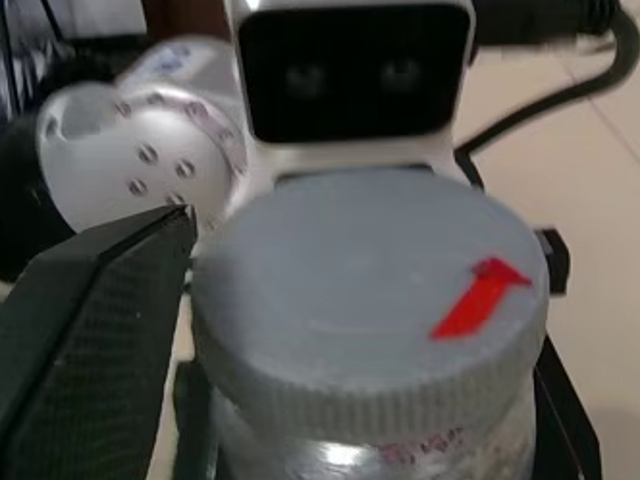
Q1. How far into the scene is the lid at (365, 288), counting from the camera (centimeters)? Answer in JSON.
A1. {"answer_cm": 8.2}

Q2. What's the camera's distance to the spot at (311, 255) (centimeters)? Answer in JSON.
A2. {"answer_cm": 8.9}

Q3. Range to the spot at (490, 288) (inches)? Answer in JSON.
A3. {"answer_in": 3.2}

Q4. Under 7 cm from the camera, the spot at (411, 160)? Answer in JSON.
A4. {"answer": false}

